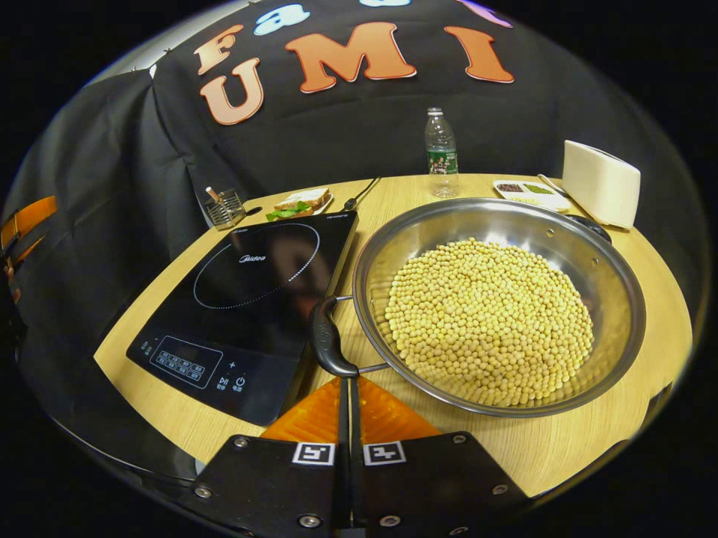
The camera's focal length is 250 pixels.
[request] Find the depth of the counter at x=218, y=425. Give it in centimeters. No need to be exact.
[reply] Approximately 15 centimetres.
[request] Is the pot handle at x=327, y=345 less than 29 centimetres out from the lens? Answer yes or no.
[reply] Yes.
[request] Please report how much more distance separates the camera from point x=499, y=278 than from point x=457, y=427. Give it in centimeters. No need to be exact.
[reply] Approximately 10 centimetres.
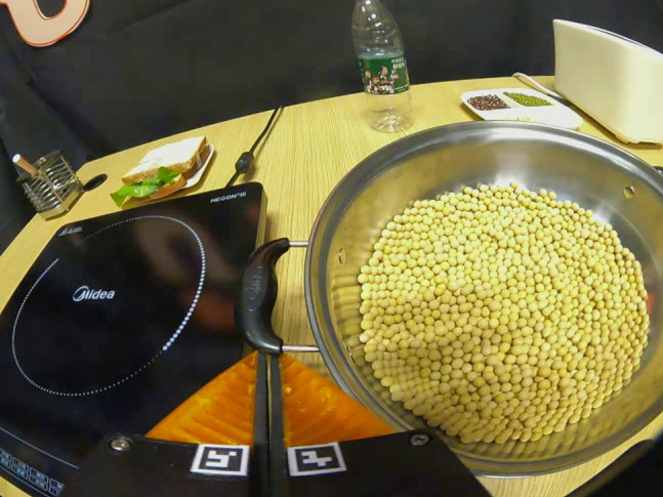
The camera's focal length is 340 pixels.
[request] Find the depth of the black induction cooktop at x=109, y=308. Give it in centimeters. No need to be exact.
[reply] Approximately 19 centimetres.
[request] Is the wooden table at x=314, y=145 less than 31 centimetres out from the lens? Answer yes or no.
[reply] No.
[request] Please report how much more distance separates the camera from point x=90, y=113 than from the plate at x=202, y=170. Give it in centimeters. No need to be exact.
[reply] Approximately 21 centimetres.
